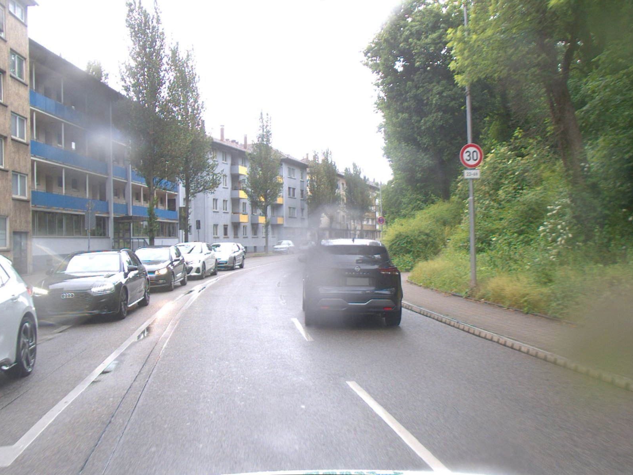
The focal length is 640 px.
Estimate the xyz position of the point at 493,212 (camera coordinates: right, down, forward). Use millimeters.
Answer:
(6195, -836, 22270)

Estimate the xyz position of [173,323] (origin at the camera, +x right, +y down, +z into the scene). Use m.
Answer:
(-2.81, 1.60, 12.55)

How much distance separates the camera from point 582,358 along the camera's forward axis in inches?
318

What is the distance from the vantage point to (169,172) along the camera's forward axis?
137ft

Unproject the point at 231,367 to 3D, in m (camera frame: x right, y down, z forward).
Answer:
(-1.07, 1.56, 8.05)

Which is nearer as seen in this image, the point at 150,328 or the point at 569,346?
the point at 569,346

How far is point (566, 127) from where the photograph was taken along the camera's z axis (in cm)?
1492

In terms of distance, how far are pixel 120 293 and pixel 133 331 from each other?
1468mm

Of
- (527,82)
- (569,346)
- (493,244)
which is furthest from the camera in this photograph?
(493,244)

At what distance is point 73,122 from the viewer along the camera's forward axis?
40235mm

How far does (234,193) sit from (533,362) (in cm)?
6748

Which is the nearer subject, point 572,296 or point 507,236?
point 572,296

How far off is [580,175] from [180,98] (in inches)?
1217

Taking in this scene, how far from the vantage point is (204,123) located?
155 ft

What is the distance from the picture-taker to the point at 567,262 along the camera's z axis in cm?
1509

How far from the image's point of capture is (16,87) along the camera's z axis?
98.2 ft

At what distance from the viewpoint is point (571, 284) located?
11613 mm

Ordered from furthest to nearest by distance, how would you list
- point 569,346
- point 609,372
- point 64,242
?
point 64,242 → point 569,346 → point 609,372

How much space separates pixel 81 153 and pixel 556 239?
36.9 m

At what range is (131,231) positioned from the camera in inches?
1951

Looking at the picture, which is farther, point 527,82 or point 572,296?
point 527,82

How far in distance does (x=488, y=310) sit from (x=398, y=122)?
99.7 ft

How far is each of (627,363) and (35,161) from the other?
112ft
